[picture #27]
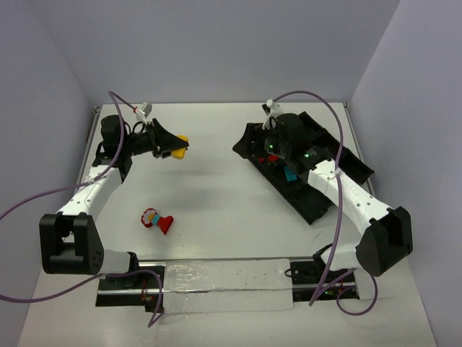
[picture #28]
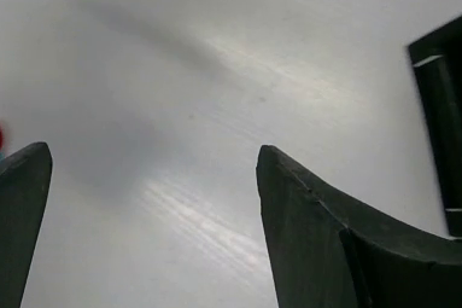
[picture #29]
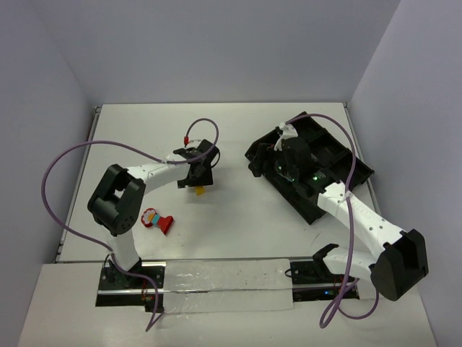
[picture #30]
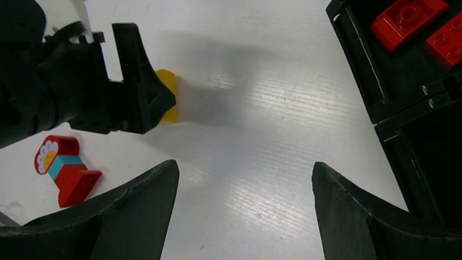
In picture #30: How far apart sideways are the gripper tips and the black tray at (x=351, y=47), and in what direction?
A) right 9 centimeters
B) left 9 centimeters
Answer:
A
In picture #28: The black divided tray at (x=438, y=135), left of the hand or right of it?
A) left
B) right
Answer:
B
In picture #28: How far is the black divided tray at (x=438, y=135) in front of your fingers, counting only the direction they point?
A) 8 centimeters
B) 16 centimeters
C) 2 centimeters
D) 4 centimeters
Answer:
A
